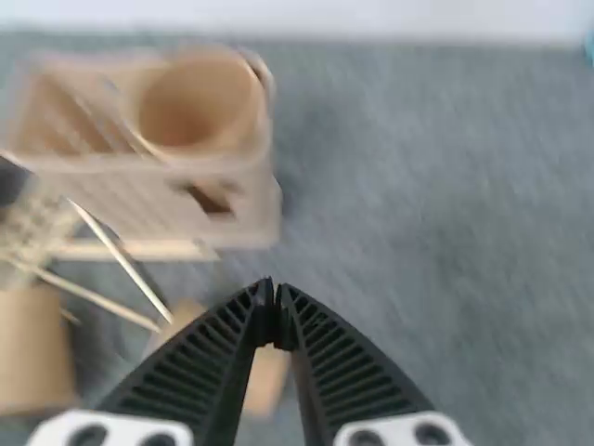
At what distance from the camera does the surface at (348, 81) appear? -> 16.6 in, roughly.
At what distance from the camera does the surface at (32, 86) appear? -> 10.0 in, roughly.
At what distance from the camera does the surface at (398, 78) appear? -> 16.5 in, roughly.
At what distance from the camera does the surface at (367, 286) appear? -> 14.0 in, roughly.
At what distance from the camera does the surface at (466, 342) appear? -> 13.3 in, roughly.
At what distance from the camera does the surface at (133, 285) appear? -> 14.3 in, roughly.
